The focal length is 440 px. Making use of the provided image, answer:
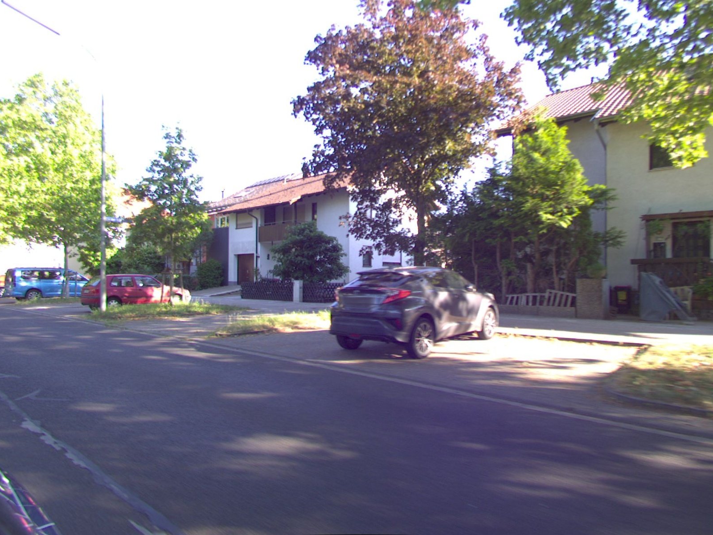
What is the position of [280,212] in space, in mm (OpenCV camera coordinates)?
(-5114, -3560, 29864)

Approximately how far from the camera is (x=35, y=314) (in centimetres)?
1716

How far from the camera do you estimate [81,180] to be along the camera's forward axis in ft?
79.6

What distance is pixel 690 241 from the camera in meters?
13.8

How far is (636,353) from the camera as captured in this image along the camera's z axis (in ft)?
24.6

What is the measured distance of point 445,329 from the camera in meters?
7.82

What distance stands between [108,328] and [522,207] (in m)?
12.6

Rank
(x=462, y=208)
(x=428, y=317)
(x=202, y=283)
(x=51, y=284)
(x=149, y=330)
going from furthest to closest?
1. (x=202, y=283)
2. (x=51, y=284)
3. (x=462, y=208)
4. (x=149, y=330)
5. (x=428, y=317)

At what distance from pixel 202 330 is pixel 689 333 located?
37.7 ft

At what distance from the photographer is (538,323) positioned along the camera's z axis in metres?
11.6

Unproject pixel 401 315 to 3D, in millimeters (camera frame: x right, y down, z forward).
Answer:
(714, 735, 7016)

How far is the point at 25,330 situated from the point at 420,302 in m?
11.3

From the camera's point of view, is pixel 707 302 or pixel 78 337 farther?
pixel 707 302

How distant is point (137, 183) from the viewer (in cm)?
1477

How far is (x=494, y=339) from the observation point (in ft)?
31.1

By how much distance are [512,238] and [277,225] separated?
60.2 feet

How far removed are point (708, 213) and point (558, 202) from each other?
4263mm

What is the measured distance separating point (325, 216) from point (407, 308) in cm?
2038

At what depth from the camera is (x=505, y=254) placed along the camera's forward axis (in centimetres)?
1612

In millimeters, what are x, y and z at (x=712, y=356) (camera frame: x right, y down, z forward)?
(5310, 1288, 6563)

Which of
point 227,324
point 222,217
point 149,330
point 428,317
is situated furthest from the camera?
point 222,217

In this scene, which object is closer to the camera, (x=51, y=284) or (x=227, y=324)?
(x=227, y=324)

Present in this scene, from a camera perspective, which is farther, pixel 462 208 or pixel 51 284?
pixel 51 284
